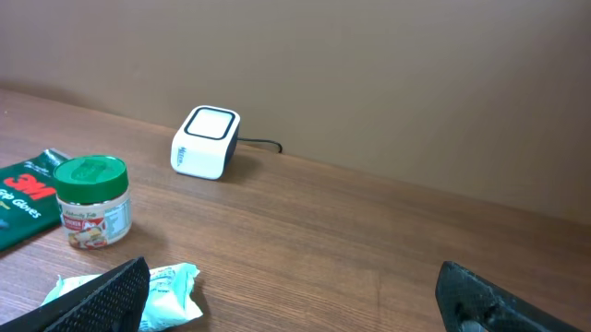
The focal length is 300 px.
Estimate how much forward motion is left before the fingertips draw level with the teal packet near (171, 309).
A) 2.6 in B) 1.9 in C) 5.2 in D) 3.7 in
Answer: D
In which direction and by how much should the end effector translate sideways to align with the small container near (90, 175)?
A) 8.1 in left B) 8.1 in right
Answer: A
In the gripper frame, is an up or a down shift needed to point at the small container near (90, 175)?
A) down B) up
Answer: A
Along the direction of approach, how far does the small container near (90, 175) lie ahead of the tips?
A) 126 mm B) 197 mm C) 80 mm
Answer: B
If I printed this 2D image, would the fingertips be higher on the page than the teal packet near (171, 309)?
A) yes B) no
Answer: A
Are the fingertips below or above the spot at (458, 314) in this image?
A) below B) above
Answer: B
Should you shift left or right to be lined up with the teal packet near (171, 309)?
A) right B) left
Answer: B
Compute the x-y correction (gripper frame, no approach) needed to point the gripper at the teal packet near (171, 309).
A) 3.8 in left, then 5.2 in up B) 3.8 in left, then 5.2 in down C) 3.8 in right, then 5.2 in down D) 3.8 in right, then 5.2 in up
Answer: B
